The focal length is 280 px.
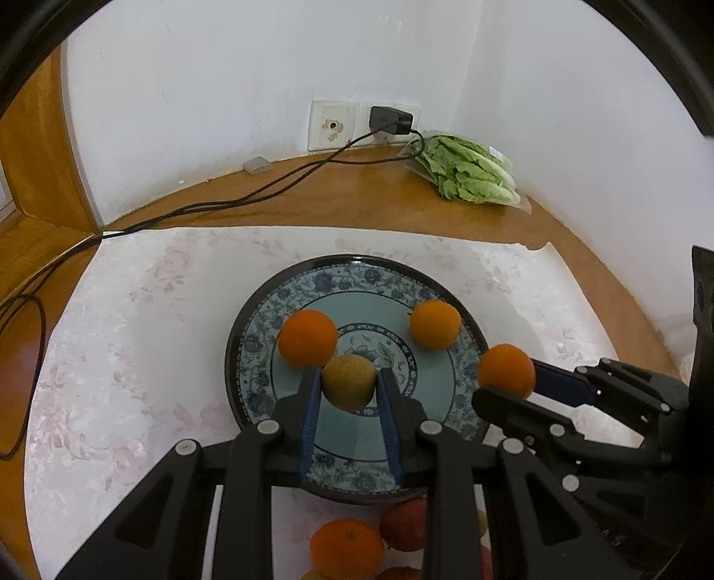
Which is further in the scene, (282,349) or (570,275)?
(570,275)

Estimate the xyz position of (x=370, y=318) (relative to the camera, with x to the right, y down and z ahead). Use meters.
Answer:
(0.018, 0.010, 0.199)

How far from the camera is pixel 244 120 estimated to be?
0.952ft

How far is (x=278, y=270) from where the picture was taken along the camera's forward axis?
22.9 centimetres

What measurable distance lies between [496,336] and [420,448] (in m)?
0.179

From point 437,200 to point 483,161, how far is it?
12.3 cm

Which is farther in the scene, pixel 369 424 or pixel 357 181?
pixel 357 181

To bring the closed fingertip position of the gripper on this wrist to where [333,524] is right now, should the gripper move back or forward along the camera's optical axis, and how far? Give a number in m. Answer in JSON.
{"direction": "back", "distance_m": 0.029}

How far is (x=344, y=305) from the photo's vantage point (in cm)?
20.2

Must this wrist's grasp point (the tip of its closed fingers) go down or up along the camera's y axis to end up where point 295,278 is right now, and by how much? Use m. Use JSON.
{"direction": "up", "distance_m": 0.055}

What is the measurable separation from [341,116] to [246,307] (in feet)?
1.225

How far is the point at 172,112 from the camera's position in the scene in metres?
0.213

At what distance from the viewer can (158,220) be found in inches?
9.74

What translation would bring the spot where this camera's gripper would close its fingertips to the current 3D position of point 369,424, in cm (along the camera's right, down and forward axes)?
(1.4, 3.6, 2.1)

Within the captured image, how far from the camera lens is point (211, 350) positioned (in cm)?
16.8

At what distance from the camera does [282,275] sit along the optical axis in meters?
0.193

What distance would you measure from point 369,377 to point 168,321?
15.7 centimetres

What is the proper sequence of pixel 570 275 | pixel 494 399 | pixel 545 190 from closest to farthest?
pixel 494 399 → pixel 570 275 → pixel 545 190

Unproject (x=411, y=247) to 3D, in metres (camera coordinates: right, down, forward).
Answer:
(0.067, -0.060, 0.272)

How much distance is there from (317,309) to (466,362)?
0.114 metres

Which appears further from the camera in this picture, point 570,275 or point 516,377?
point 570,275

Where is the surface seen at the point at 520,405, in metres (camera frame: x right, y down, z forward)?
(0.078, 0.045, 0.099)

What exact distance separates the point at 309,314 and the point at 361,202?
21.4 centimetres

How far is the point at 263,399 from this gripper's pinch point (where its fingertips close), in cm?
5.4

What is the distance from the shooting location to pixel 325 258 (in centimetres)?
20.9

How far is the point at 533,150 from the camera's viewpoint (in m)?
0.426

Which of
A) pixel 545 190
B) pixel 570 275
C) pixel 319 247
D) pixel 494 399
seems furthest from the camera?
pixel 545 190
